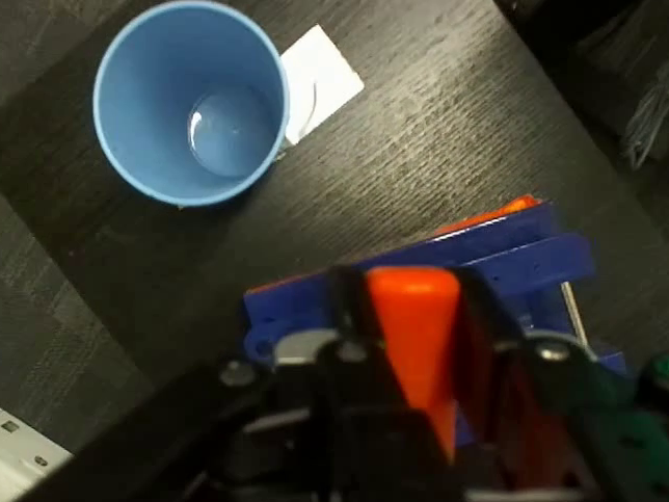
**Question:** Is it the point at (64, 373) or the point at (270, 132) that's farther from the camera?
**Answer:** The point at (64, 373) lies farther out.

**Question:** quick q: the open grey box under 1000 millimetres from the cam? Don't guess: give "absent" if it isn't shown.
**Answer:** absent

**Question:** How far would I have to move to get from the cup at (192, 105) to the point at (380, 389) in a straight line (mm)? A rough figure will do. Don't guess: give "absent" if it isn't shown.
**Answer:** They're about 396 millimetres apart.

